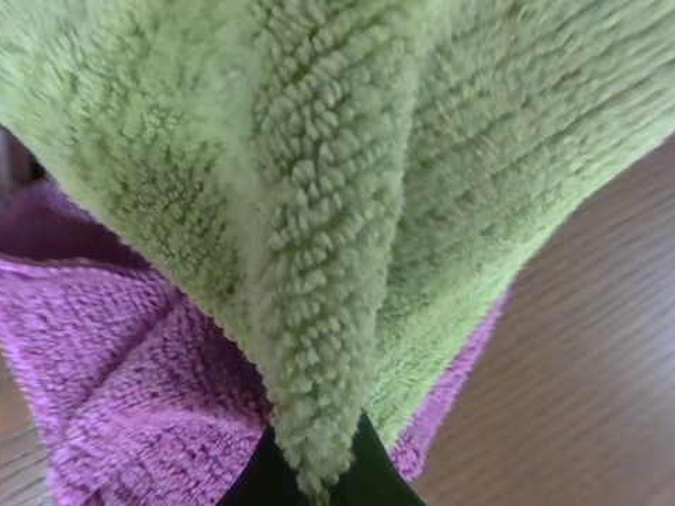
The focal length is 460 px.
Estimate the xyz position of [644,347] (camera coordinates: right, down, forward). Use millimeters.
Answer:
(107, 33, 164)

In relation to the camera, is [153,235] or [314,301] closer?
[314,301]

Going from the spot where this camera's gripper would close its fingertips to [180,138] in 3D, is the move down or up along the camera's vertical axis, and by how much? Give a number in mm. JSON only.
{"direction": "up", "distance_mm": 58}

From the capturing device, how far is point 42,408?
124 millimetres

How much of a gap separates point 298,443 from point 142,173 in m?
0.065

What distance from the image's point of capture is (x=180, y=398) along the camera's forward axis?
0.387 ft

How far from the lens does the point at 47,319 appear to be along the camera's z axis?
0.122 meters

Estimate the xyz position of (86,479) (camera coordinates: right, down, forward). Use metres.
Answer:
(-0.068, 0.061, 0.119)

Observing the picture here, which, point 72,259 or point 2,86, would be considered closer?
point 2,86

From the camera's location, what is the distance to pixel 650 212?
16.4 centimetres

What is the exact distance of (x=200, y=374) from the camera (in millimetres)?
120

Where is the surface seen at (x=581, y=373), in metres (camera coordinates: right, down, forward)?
(0.083, 0.041, 0.160)

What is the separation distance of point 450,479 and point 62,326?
0.130m

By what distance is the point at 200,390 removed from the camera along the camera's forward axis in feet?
0.391

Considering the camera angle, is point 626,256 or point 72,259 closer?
point 72,259

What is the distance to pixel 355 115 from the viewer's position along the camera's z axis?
7.8 centimetres

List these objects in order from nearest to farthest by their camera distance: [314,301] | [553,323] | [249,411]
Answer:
1. [314,301]
2. [249,411]
3. [553,323]

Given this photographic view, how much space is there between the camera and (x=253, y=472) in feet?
0.206

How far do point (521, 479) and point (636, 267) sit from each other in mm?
83

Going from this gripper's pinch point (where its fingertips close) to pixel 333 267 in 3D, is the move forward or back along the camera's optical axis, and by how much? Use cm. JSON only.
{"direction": "back", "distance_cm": 1.8}

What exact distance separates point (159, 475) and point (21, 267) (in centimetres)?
6.7

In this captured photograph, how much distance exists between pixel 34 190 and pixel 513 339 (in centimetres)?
15.3

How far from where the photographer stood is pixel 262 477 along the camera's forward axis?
0.202 feet

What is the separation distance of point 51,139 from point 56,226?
0.115 ft

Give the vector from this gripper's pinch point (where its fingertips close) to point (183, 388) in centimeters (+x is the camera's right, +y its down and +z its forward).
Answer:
(-3.5, 0.1, 2.4)

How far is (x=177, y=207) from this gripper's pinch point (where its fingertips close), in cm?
5.3

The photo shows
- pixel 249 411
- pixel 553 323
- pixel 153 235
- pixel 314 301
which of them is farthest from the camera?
pixel 553 323
